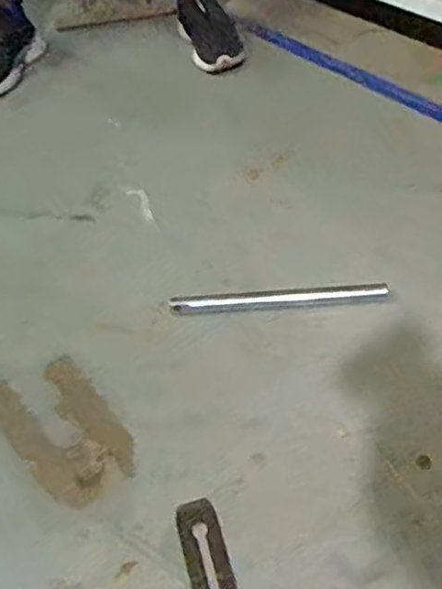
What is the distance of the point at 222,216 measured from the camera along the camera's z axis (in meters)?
1.063

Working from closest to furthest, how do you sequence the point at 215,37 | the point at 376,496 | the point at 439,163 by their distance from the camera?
the point at 376,496 < the point at 439,163 < the point at 215,37

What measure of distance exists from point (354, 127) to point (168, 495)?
0.724 meters

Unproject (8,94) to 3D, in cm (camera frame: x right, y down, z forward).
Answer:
(-45.4, -43.6, 145.1)

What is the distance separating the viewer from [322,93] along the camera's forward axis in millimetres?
1221

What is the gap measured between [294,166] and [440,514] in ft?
2.116

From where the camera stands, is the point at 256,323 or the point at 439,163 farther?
the point at 439,163

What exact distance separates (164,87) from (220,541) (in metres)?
0.951

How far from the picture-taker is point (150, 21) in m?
1.615

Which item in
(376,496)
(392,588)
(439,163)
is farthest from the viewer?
(439,163)

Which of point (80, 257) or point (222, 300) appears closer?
point (222, 300)

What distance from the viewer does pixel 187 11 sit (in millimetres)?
1355

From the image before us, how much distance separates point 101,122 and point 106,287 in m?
0.447

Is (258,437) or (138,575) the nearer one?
(138,575)

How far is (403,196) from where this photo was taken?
1.019 metres

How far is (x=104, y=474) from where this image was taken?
779 millimetres

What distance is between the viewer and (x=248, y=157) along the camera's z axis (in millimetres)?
1148

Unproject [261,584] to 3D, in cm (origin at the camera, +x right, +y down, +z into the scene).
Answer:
(4.4, 29.4, 66.3)

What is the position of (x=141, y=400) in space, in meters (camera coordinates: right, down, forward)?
(-0.097, 0.134, 0.841)

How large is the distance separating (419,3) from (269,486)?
0.976 m

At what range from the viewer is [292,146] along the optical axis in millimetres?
1147

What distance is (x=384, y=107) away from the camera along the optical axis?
1.156 metres

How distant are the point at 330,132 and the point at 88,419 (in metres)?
0.650
